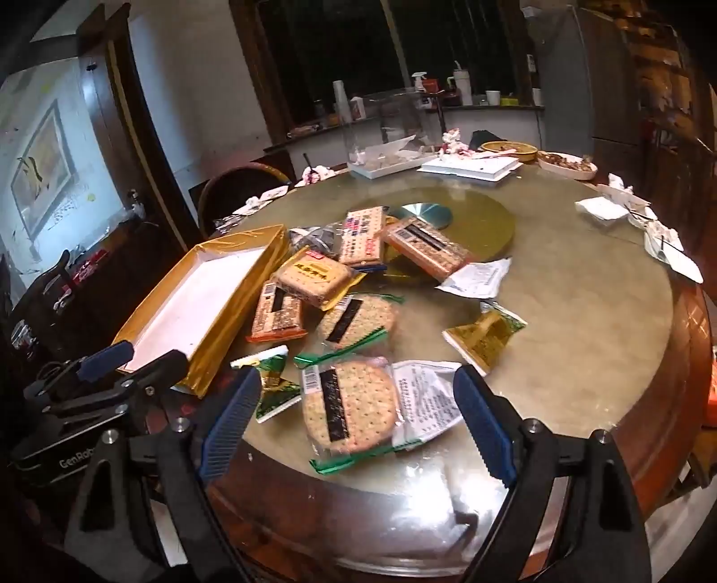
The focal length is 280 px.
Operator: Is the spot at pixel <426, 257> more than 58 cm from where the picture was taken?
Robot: no
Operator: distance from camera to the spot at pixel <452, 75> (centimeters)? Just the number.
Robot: 124.8
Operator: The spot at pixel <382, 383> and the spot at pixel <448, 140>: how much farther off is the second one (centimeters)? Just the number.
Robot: 41.8
